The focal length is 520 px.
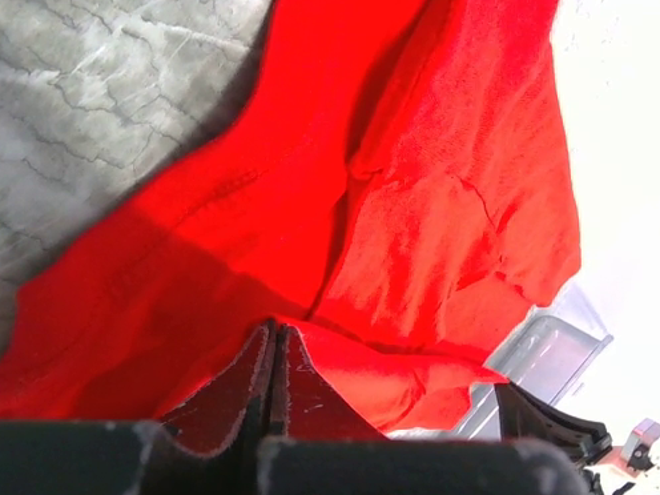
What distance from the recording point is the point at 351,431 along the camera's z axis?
77 mm

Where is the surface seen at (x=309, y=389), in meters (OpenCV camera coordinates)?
(-0.004, 0.026, 0.094)

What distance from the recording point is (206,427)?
0.242ft

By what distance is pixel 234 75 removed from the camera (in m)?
0.14

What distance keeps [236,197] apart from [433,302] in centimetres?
20.9

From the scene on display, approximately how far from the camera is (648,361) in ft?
2.80

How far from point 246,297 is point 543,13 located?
14.9cm

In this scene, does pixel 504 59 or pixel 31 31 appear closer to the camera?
pixel 31 31

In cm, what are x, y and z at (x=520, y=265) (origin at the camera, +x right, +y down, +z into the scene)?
(15.8, 1.5, 44.1)

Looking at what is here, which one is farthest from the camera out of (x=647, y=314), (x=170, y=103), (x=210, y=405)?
(x=647, y=314)

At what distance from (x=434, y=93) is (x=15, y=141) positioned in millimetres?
118

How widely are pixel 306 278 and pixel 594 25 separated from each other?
0.21m

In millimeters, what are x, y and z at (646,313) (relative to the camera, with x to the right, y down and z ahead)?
(429, 90, 724)

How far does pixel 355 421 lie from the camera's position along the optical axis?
0.267 ft

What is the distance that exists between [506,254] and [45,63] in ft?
1.10

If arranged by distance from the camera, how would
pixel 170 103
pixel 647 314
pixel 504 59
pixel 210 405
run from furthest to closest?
1. pixel 647 314
2. pixel 504 59
3. pixel 170 103
4. pixel 210 405

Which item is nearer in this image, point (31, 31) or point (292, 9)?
point (31, 31)

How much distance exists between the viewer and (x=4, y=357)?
0.13m

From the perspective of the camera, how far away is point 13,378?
12.8 cm

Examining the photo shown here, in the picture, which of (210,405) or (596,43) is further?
(596,43)

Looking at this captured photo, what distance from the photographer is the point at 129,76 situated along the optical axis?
0.12m

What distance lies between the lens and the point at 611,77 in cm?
35.5

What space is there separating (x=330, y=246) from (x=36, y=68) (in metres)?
0.12
